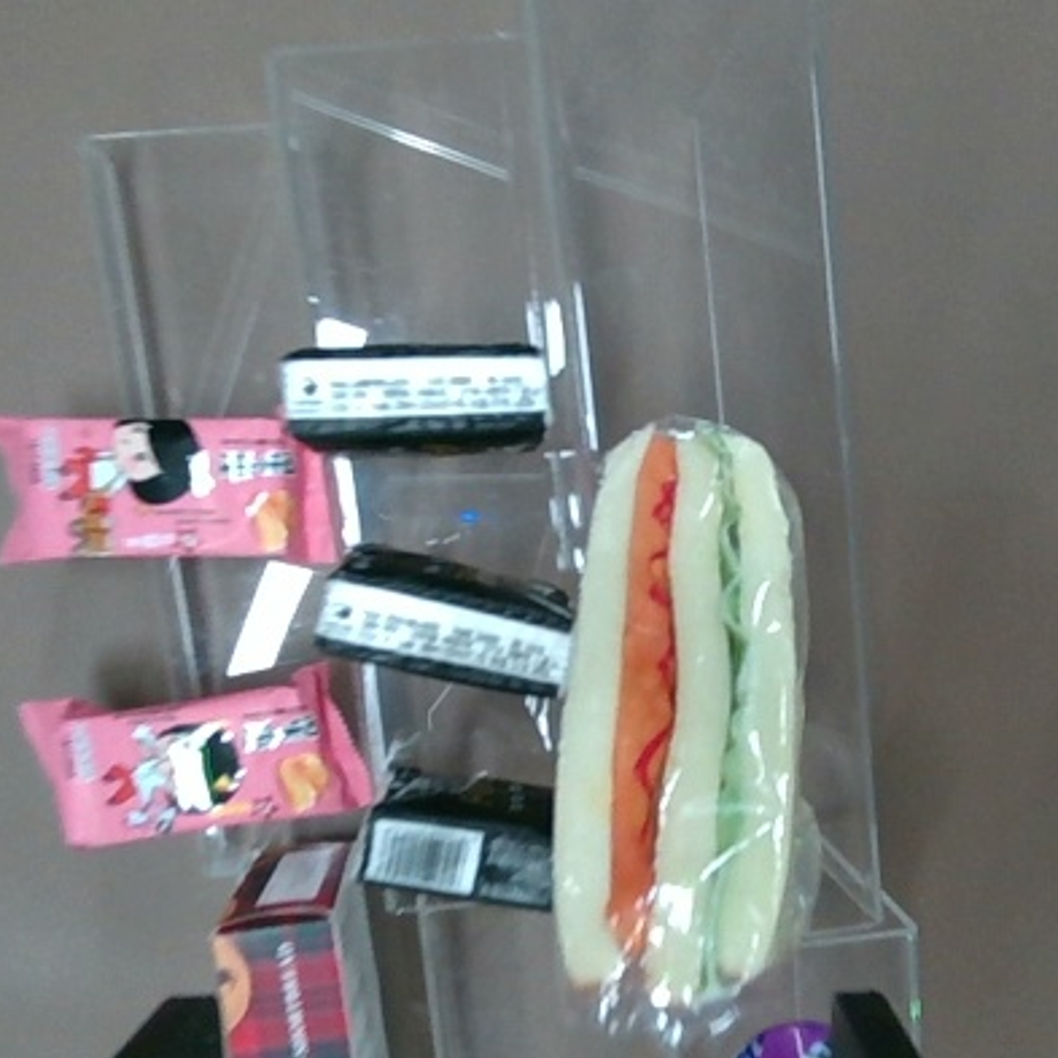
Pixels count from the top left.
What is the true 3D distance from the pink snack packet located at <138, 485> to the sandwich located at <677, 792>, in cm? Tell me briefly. 24.1 cm
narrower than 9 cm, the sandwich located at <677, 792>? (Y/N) Y.
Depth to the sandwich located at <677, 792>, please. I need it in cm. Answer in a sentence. It's 22.3 cm away.
